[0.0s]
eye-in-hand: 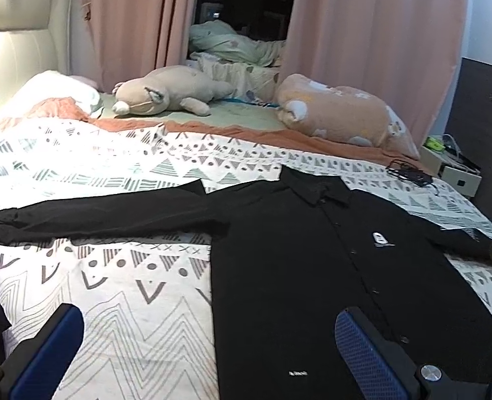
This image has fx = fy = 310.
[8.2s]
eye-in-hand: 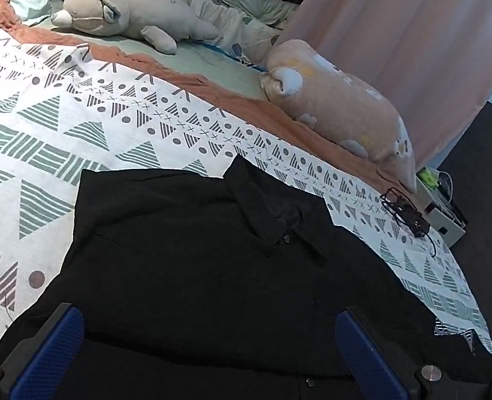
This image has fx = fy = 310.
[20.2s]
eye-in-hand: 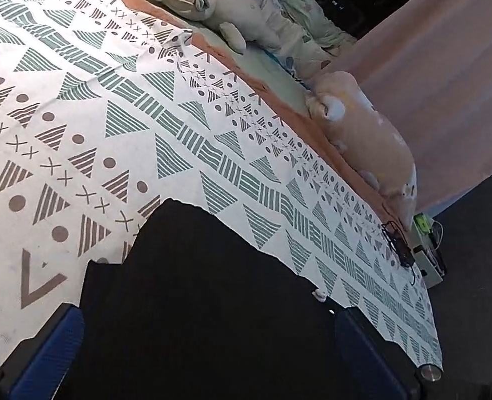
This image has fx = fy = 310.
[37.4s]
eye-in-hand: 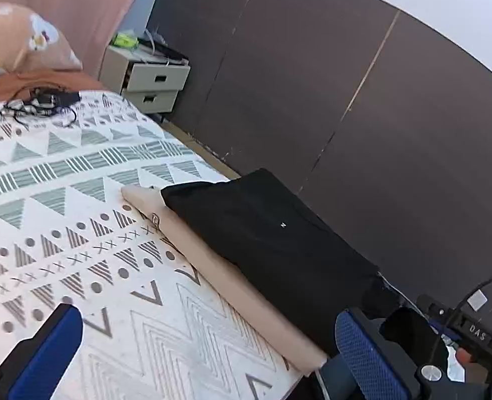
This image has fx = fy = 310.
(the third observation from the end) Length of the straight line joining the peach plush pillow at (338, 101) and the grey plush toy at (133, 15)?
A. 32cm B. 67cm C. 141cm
B
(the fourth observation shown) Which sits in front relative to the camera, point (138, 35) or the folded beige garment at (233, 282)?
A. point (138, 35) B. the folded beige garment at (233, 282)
B
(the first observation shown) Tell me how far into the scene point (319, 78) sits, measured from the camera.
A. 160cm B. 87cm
A
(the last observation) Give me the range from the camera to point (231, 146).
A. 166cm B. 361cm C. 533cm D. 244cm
A
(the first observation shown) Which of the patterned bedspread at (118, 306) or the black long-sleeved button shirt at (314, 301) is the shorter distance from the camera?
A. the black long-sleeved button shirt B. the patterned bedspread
B
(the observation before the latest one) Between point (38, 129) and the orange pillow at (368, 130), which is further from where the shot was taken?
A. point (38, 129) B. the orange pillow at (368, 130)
B
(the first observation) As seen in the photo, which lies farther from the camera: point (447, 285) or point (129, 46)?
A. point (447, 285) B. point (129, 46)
B
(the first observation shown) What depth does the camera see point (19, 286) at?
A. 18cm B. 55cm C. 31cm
C
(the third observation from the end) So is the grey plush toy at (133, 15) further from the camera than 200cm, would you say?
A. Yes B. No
B
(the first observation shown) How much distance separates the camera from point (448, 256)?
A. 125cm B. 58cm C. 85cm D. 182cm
B
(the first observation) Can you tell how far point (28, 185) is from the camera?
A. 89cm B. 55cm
B
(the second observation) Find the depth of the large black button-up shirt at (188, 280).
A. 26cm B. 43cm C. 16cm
A
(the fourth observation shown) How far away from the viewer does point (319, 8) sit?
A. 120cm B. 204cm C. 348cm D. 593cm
A
